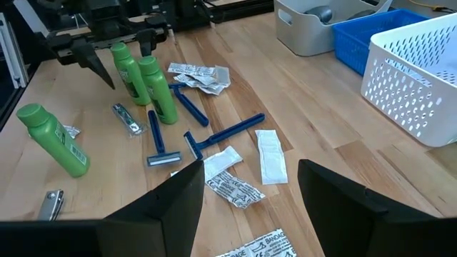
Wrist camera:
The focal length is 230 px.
Query: If the small green bottle located at (156,84) and the ribbed cap located at (32,114) exchange spots in this image, where does the ribbed cap located at (32,114) sit relative to the small green bottle located at (156,84), right or left?
Result: right
Query: If the photo were flipped vertically, which side would the small green bottle located at (156,84) be on, right or left?
Result: left
